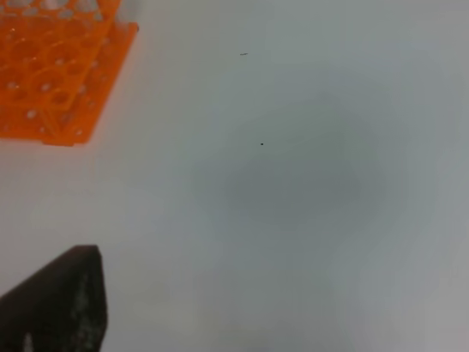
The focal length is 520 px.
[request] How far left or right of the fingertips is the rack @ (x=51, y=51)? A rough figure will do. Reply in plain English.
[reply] The horizontal offset in the image from the tool tip to the rack @ (x=51, y=51) is 18 centimetres left.
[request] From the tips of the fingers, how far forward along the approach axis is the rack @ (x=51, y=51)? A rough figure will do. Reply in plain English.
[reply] The approach-axis offset between the TCP and the rack @ (x=51, y=51) is 35 centimetres.
